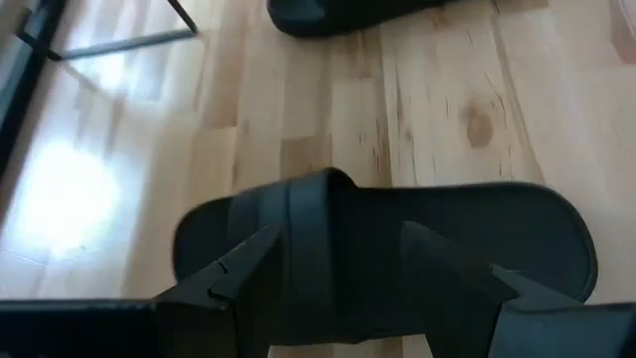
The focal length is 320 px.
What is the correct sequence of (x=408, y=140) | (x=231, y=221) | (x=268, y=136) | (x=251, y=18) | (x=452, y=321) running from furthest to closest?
1. (x=251, y=18)
2. (x=268, y=136)
3. (x=408, y=140)
4. (x=231, y=221)
5. (x=452, y=321)

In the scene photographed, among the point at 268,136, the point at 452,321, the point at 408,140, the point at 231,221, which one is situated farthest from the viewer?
the point at 268,136

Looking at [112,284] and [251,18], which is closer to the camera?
[112,284]

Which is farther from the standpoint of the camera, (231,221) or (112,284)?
(112,284)

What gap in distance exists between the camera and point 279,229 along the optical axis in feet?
0.32

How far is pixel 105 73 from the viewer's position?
1.199 ft

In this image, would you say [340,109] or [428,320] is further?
[340,109]

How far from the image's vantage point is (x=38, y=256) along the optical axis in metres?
0.30

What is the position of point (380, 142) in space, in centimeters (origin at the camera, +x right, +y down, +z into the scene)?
(4.8, -3.1, 25.5)

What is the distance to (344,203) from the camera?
197 millimetres

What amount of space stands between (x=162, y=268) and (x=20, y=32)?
0.36 metres

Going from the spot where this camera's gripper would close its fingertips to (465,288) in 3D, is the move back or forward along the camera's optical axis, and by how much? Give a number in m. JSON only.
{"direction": "back", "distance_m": 0.041}

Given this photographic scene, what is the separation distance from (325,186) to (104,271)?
0.731 feet

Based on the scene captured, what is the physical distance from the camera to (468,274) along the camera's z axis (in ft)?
0.23

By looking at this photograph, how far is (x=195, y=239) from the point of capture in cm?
22.9

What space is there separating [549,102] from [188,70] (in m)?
0.33

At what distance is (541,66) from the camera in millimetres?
244

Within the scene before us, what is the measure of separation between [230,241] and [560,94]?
0.26 metres

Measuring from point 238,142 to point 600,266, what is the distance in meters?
0.28

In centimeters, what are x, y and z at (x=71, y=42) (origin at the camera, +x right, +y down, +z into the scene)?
(-31.5, -17.6, 40.2)

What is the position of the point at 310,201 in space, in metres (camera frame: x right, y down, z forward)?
(-0.006, 0.011, 0.191)

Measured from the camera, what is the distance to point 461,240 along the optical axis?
0.19 m

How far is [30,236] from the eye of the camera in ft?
1.02

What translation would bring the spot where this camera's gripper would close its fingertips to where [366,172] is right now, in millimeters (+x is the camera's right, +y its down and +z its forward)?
(26, -26, 141)

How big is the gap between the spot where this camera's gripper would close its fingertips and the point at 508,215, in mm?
131

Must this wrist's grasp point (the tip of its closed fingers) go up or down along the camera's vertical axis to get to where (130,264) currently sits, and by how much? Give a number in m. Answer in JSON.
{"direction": "down", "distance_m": 0.051}

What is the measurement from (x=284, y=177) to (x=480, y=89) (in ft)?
0.56
